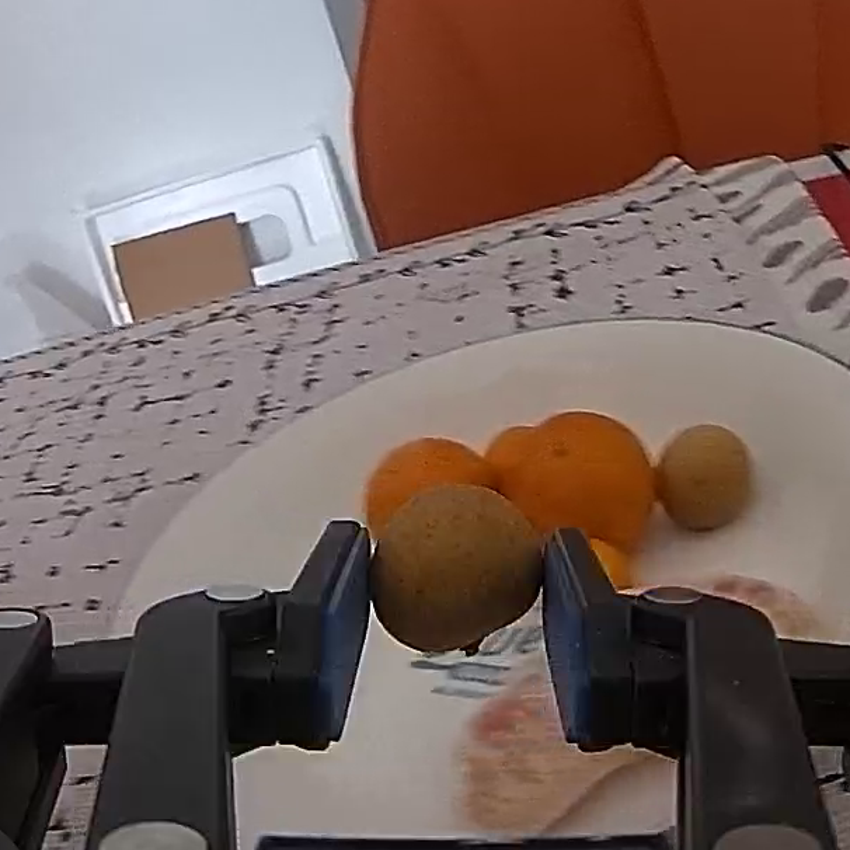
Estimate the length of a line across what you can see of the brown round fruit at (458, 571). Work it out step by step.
Real span ≈ 2.1 cm
Edge pixels: (456, 484), (460, 649)
Apparent span = √((460 - 456)² + (649 - 484)²) = 165 px
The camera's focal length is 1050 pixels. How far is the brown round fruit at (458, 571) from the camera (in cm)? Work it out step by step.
Distance from the camera = focal length × real span / apparent span = 1050 × 2.1 / 165 = 13.4 cm
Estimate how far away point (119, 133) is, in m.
1.763
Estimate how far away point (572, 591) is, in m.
0.110
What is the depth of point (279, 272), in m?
1.821
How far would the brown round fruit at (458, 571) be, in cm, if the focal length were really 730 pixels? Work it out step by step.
Distance from the camera = focal length × real span / apparent span = 730 × 2.1 / 165 = 9.3 cm
